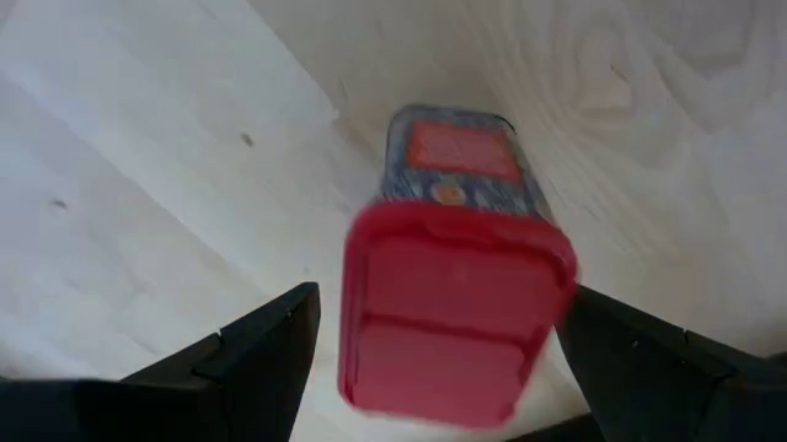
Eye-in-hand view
Along the viewing direction, how far away is the red-lidded spice bottle at [454, 306]?
About 8.5 cm.
